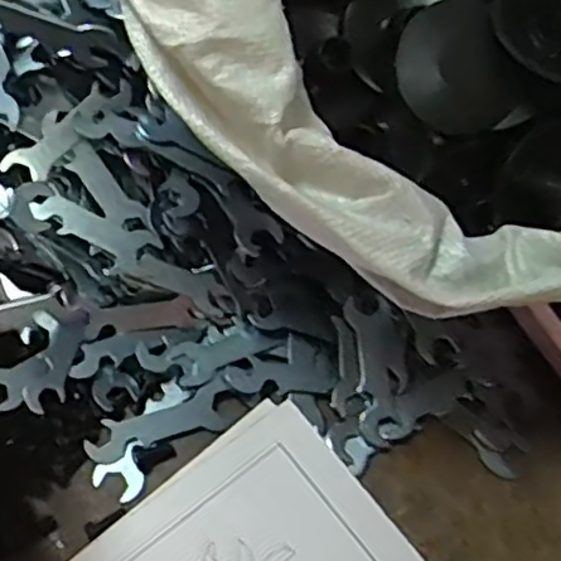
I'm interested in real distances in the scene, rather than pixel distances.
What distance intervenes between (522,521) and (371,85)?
0.887 ft

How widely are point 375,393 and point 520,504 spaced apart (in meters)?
0.103

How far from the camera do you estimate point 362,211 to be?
374 millimetres

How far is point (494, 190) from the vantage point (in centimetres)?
43.6

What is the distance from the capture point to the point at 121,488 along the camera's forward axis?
0.459 meters

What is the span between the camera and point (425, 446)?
1.631ft

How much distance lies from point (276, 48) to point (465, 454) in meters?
0.283

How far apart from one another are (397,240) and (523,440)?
200 mm

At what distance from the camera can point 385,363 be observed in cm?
51.1

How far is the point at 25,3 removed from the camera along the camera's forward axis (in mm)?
410

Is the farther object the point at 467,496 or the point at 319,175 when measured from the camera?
the point at 467,496

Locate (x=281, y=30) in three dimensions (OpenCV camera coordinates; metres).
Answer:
(0.000, -0.118, 0.358)

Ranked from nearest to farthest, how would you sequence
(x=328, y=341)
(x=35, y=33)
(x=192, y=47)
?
1. (x=192, y=47)
2. (x=35, y=33)
3. (x=328, y=341)

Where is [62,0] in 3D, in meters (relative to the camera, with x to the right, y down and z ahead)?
(-0.125, -0.162, 0.422)

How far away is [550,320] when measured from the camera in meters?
0.467

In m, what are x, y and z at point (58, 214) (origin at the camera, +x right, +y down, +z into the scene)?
(-0.137, -0.040, 0.459)

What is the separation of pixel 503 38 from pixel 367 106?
7.8cm

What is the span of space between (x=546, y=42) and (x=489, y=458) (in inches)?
9.77

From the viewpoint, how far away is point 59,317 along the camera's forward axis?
1.546 feet

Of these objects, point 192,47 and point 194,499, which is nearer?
point 192,47

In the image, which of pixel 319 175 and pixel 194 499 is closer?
pixel 319 175

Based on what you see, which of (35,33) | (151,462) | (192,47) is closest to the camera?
(192,47)

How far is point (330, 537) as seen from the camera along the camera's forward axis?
438 mm
